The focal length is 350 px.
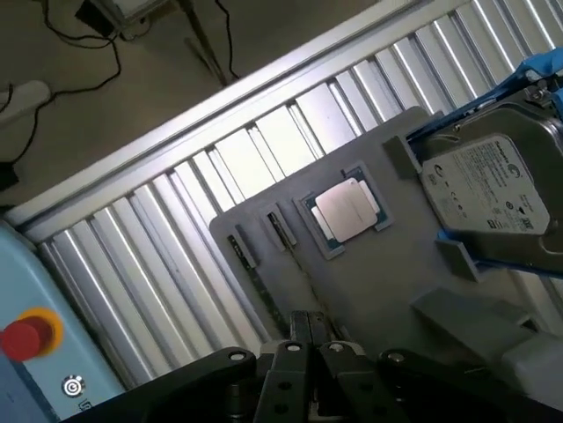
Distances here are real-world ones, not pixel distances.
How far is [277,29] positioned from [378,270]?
109.4cm

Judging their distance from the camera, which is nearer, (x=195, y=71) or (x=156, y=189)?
(x=156, y=189)

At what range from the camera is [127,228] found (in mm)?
300

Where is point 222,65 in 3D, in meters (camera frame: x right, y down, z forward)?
(-0.196, -0.501, 1.154)

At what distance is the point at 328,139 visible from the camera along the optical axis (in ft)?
0.973

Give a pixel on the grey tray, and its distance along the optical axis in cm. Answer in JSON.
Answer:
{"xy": [396, 295], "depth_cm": 29.0}

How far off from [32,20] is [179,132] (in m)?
1.346

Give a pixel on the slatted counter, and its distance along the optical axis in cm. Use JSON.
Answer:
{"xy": [176, 256], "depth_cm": 30.0}

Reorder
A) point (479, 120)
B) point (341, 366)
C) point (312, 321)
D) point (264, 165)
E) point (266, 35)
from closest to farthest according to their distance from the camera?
point (341, 366) → point (312, 321) → point (479, 120) → point (264, 165) → point (266, 35)

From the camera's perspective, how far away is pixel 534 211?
0.178 meters

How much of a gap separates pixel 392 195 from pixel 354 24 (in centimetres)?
15.1

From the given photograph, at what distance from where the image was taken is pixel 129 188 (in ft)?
0.975

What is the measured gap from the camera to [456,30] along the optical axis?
301 millimetres

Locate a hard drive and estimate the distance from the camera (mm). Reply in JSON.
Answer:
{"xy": [488, 189], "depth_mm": 203}

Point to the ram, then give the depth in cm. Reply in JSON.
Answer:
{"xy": [265, 293], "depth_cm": 29.0}

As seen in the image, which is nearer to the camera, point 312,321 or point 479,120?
point 312,321

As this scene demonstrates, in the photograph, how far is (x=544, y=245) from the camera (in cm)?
18.4

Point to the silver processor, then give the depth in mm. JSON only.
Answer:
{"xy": [350, 210], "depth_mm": 276}

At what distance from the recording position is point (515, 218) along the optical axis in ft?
0.633

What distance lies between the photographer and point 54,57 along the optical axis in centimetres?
120.3

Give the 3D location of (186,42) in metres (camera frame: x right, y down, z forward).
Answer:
(-0.323, -0.594, 1.183)

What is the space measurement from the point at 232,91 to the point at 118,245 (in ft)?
0.545
